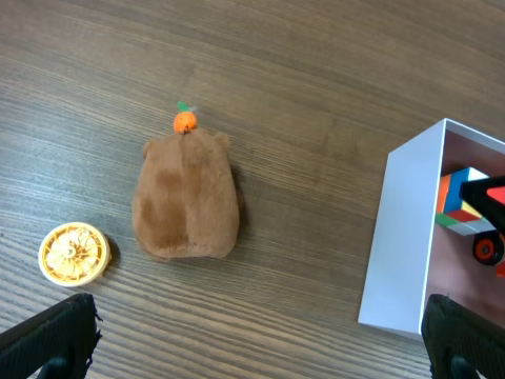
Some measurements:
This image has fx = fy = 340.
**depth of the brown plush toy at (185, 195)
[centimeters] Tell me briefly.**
The distance from the camera to the brown plush toy at (185, 195) is 24.9 centimeters.

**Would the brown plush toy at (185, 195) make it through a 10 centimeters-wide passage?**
yes

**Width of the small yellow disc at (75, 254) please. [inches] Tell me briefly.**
Width-wise, the small yellow disc at (75, 254) comes in at 2.1 inches.

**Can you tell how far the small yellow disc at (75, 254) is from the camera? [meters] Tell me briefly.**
In this image, the depth of the small yellow disc at (75, 254) is roughly 0.271 meters.

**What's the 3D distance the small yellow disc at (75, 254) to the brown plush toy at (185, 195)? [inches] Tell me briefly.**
Straight-line distance, the small yellow disc at (75, 254) to the brown plush toy at (185, 195): 4.2 inches.

